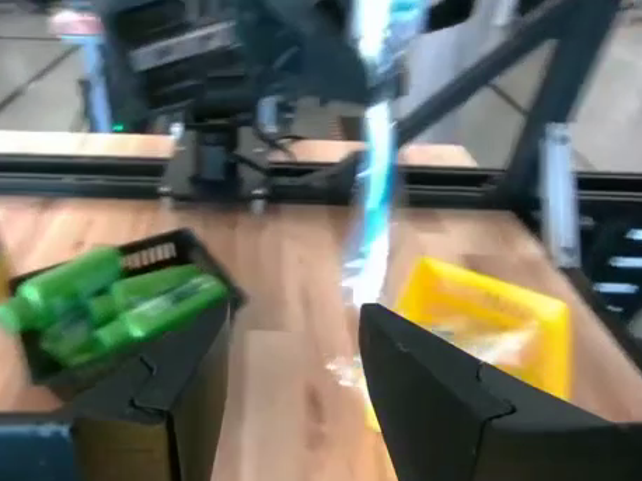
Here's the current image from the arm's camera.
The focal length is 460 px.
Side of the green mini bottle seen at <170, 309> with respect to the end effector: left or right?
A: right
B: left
B

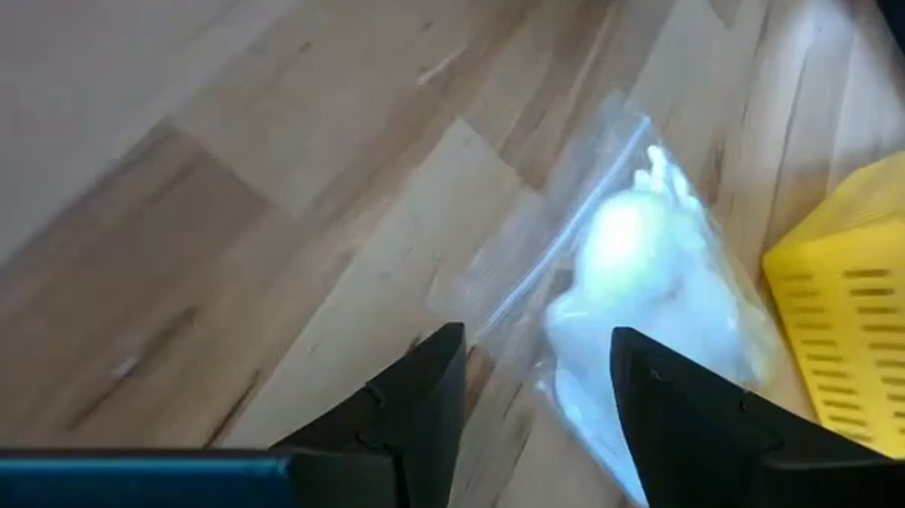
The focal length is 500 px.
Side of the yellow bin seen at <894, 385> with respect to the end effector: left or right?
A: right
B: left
A

